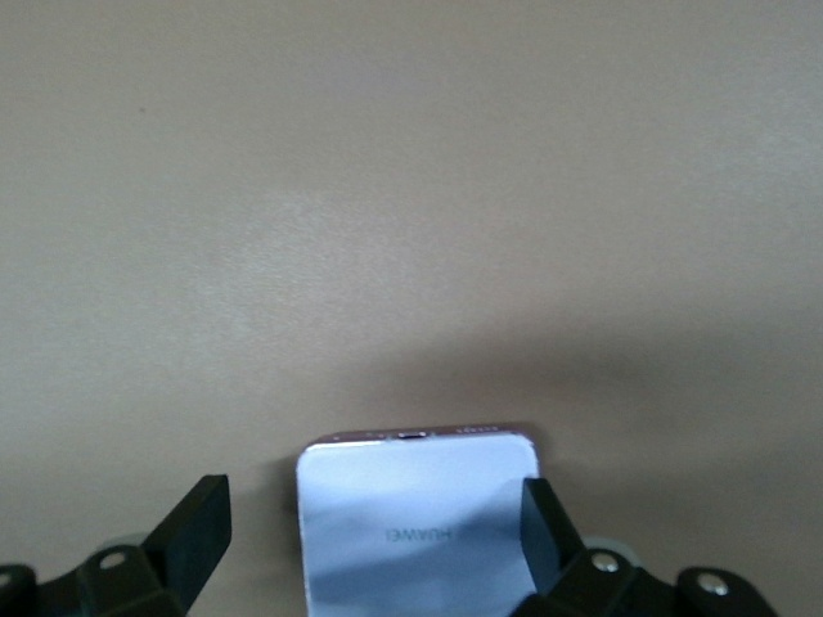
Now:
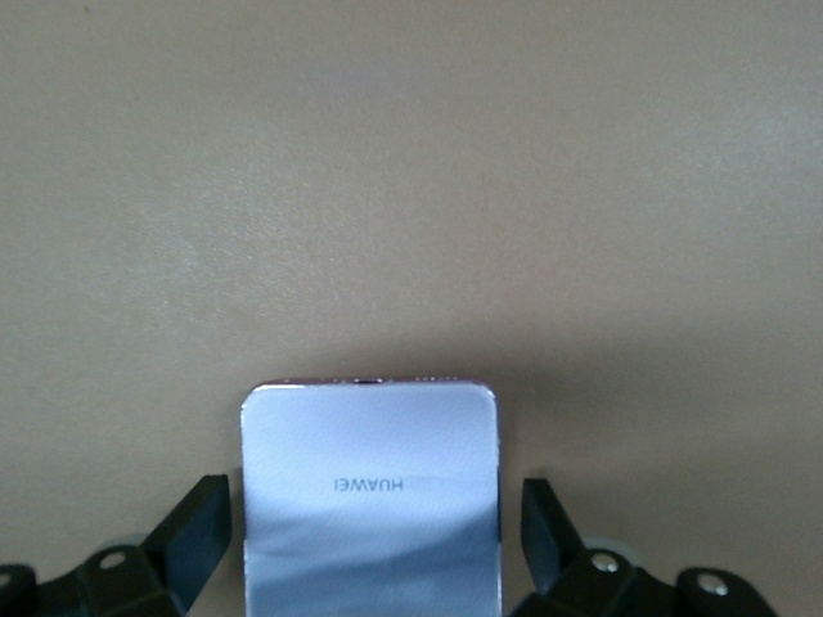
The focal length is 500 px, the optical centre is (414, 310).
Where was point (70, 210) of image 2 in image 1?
[136, 289]
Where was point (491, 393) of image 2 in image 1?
[529, 442]
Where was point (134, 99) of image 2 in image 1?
[185, 185]
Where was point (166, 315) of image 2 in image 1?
[225, 379]
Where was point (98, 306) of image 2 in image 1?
[165, 375]
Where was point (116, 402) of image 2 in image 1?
[186, 461]
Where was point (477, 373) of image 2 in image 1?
[517, 419]
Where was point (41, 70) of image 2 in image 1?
[107, 167]
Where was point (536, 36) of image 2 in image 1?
[553, 87]
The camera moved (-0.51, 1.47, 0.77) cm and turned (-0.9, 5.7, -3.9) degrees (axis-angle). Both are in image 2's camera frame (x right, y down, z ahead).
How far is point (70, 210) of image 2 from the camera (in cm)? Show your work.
Same point in image 1: (136, 289)
Lens distortion: small
With the camera's turn undone = (136, 289) rotated by (0.9, -5.7, 3.9) degrees = (69, 258)
Parallax in y = 258 − 210 = 48 px
Pixels from centre = 258 − 310 = -52 px
Depth = (focal length × move down − pixels from centre × move ahead) / parallax = (500 × 1.47 − (-52) × 0.77) / 48 = (735 − (-40.04)) / 48 = 775.04 / 48 = 16.1 cm
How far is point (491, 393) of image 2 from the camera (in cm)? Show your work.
Same point in image 1: (529, 442)
Lens distortion: small
With the camera's turn undone = (529, 442) rotated by (0.9, -5.7, 3.9) degrees = (469, 437)
Parallax in y = 437 − 393 = 44 px
Pixels from centre = 437 − 310 = 127 px
Depth = (focal length × move down − pixels from centre × move ahead) / parallax = (500 × 1.47 − 127 × 0.77) / 44 = (735 − 97.79) / 44 = 637.21 / 44 = 14.5 cm
